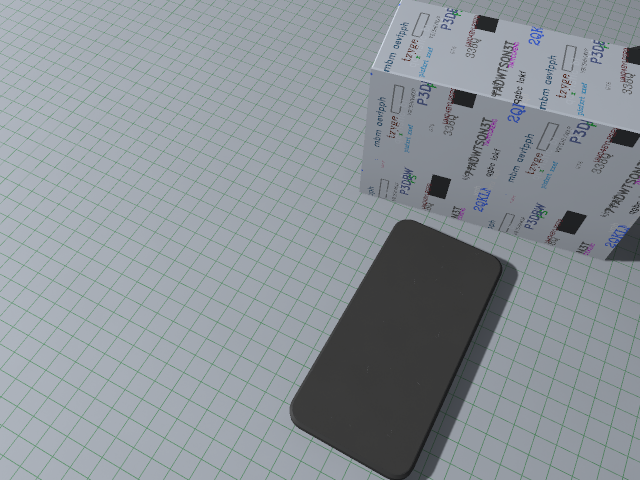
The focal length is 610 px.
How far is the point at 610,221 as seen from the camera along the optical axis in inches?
13.60

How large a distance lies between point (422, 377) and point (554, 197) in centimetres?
12.7

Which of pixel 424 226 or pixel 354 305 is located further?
pixel 424 226

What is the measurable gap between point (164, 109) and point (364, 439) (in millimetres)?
275

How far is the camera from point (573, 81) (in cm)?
30.7

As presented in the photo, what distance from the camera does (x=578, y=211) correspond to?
0.347 m

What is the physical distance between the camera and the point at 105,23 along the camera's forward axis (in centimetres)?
49.4

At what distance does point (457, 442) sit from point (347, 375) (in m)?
0.067

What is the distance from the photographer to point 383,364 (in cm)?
33.1

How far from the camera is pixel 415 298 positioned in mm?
353

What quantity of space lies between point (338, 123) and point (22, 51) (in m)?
0.258

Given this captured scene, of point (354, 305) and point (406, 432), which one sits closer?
point (406, 432)

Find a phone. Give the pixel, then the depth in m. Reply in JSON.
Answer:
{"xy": [397, 349], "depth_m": 0.336}

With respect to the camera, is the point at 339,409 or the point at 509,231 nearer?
the point at 339,409

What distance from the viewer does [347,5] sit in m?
0.507

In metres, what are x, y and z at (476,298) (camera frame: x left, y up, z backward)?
(-0.091, -0.034, -0.353)

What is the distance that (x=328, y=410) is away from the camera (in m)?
0.318

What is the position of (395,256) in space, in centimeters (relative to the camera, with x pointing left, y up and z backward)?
(-4.6, -1.0, -36.8)
